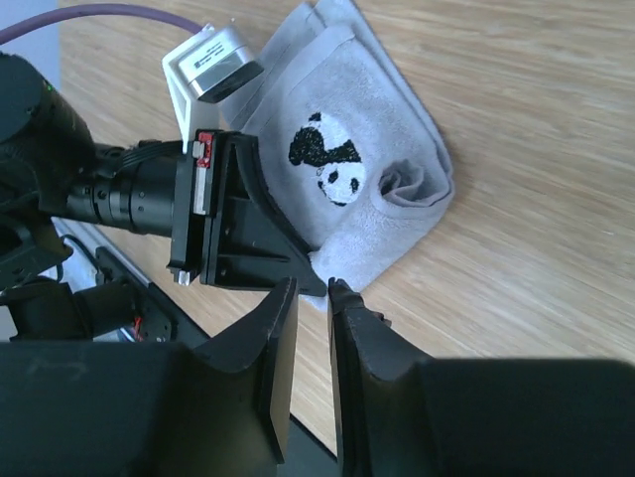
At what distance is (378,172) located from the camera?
0.231 meters

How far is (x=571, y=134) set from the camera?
0.189m

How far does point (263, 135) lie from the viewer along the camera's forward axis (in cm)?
29.5

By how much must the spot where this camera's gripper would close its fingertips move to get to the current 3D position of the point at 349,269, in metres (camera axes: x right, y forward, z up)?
(0.023, 0.111, -0.003)

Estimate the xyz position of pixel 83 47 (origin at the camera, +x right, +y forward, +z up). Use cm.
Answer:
(-29.7, 48.6, 24.1)

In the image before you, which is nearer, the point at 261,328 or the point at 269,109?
the point at 261,328

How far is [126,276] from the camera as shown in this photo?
0.511 meters

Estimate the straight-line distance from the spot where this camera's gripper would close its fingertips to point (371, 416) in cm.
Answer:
9.5

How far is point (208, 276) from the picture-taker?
0.846 ft

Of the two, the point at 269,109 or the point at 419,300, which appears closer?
the point at 419,300

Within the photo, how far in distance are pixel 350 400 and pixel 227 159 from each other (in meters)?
0.196

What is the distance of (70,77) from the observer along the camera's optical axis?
1.727 feet

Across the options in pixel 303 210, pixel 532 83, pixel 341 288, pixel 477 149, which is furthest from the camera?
pixel 303 210

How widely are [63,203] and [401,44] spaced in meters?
0.232

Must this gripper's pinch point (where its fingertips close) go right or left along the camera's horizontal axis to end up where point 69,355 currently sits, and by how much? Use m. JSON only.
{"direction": "left", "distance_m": 0.019}

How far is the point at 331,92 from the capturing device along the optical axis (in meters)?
0.259

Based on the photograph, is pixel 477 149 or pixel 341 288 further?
pixel 477 149

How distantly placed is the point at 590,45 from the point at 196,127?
8.20 inches

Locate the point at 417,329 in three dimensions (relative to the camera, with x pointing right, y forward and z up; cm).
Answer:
(6.7, 26.5, -6.2)

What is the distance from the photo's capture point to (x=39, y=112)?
0.613 ft

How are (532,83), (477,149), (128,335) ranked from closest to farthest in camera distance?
(532,83) → (477,149) → (128,335)

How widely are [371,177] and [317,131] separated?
0.054 metres

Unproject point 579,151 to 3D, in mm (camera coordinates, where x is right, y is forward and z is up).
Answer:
(128, 188, 42)

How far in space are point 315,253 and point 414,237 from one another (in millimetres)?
72

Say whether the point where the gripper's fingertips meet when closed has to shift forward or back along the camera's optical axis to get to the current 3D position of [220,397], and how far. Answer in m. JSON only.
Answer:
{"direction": "back", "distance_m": 0.100}

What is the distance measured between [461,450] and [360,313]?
0.247 ft

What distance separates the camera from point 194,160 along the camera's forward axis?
0.229 m
